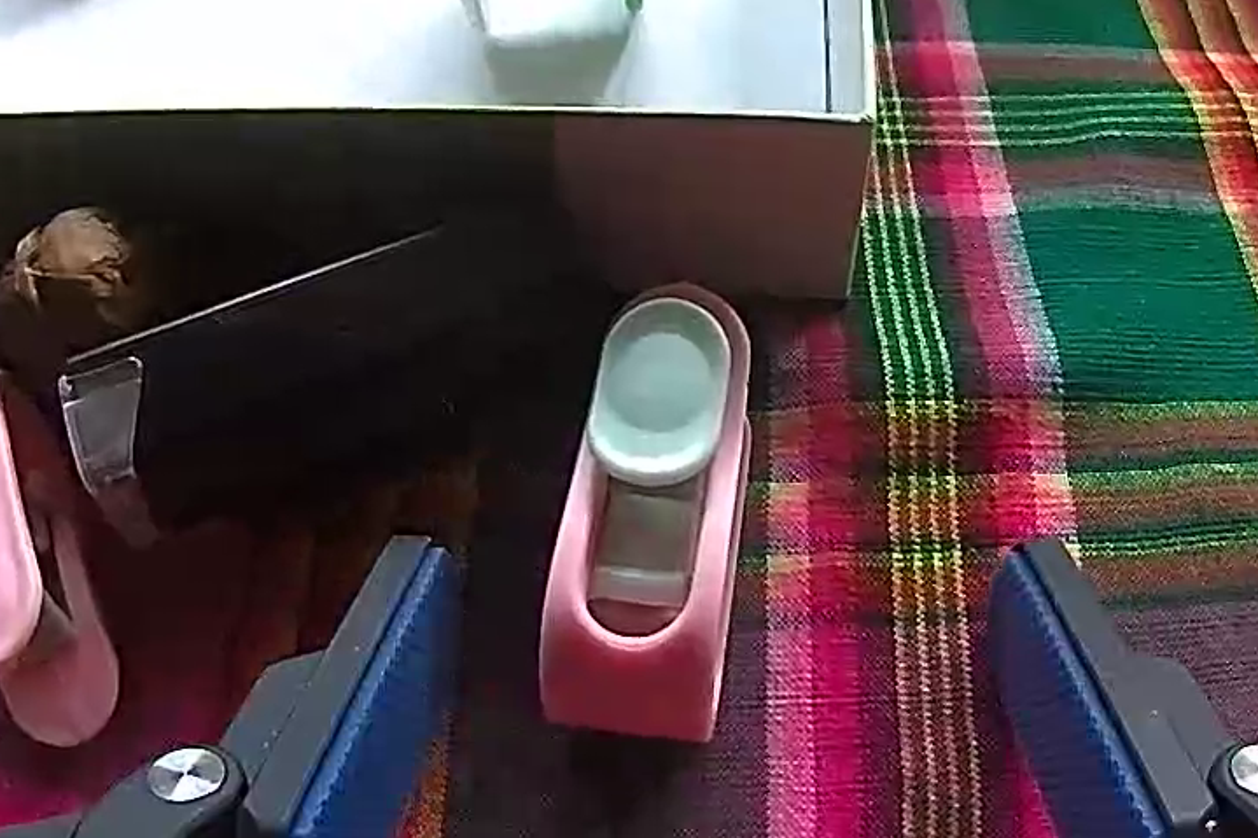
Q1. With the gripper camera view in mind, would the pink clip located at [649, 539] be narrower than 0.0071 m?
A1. Nope

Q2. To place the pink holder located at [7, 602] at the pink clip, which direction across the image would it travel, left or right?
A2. Right

